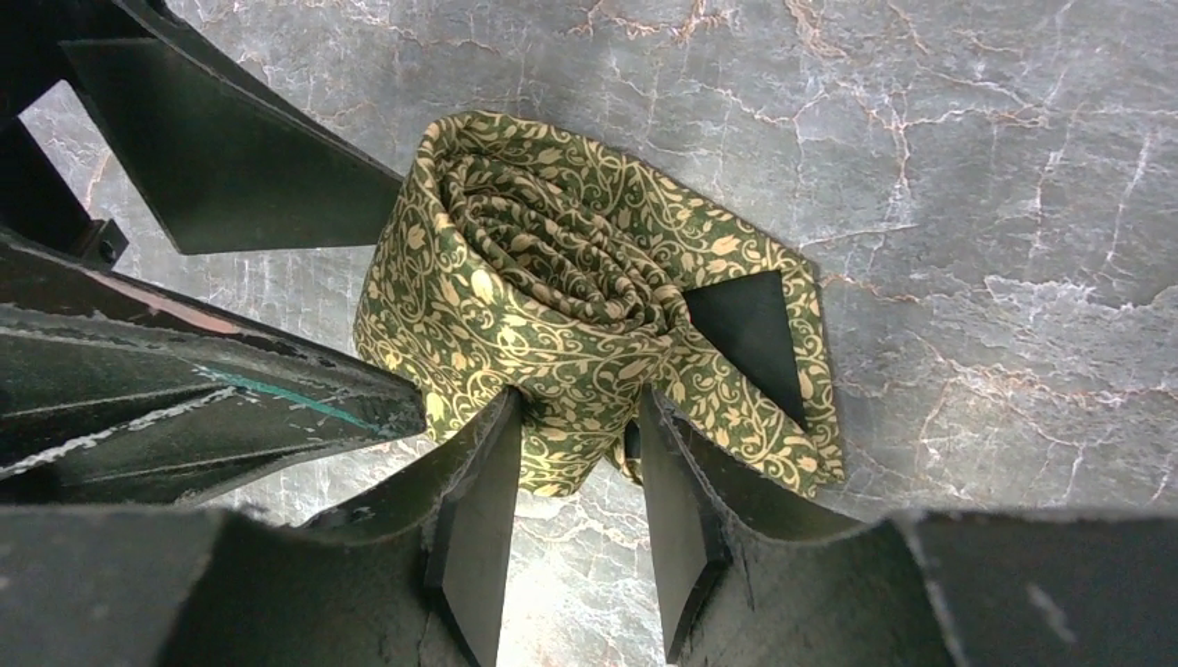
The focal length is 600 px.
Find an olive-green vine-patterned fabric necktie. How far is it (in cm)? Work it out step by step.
Position in the image: (546, 249)
Opposite edges: (381, 238), (837, 434)
Size in pixels = sqrt((837 - 381)**2 + (434 - 238)**2) = 496 px
Actual size ~ 12.5 cm
Depth = focal length * actual size / size in pixels = 600 * 12.5 / 496 = 15.1 cm
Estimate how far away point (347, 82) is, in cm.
22.1
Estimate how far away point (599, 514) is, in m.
0.191
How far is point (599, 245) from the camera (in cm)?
15.4
